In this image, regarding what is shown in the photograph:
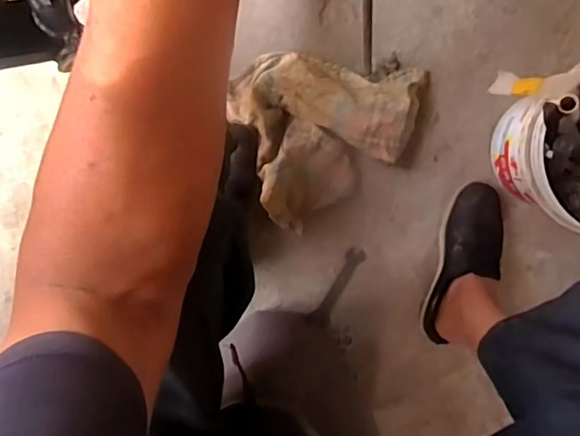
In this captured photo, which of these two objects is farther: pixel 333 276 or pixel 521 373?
pixel 333 276

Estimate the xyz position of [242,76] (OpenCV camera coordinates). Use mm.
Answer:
(-70, -209, 768)

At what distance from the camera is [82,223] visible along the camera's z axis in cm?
23.0

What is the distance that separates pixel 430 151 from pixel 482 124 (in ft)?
0.282

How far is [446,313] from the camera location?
76.7 cm

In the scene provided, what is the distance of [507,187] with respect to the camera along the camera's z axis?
76.6 centimetres

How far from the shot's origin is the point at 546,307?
0.612 meters

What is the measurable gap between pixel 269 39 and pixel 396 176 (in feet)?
0.919

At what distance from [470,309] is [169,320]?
0.546 meters

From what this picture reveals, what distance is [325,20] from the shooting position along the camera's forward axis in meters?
0.769

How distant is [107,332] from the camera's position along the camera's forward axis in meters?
0.242

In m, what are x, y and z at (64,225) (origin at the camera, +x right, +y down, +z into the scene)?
(-0.101, 0.003, 0.232)

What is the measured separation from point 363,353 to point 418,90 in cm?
41.1

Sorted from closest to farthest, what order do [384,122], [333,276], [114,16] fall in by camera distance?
[114,16], [384,122], [333,276]

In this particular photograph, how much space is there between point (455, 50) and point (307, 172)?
0.285 meters

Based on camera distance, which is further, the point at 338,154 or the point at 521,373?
the point at 338,154

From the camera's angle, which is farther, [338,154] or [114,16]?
[338,154]

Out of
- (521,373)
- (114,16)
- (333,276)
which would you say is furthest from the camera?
(333,276)

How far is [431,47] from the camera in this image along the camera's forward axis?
0.773 meters

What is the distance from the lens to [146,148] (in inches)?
8.60

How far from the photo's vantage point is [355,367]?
0.822 meters

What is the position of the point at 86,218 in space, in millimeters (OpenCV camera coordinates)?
(-89, 0, 228)

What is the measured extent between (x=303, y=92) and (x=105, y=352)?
592 mm
